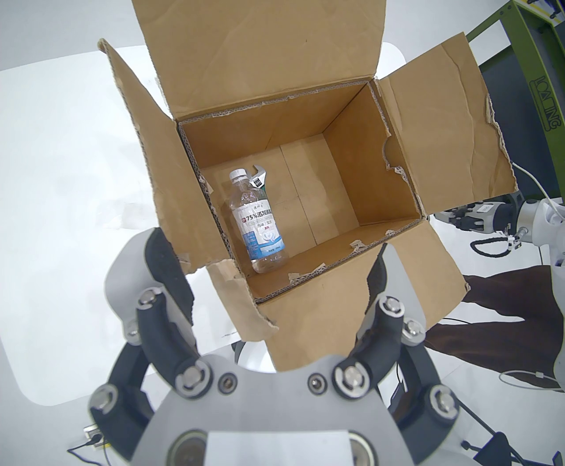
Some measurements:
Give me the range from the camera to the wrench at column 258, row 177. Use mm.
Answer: Approximately 405 mm
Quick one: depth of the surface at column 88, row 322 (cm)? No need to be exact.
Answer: Approximately 33 cm
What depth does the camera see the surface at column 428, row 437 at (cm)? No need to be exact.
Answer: Approximately 5 cm
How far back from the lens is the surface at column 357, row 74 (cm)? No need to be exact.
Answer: Approximately 29 cm
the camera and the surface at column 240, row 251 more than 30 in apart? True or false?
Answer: False
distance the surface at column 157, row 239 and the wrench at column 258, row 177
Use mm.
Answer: Approximately 329 mm
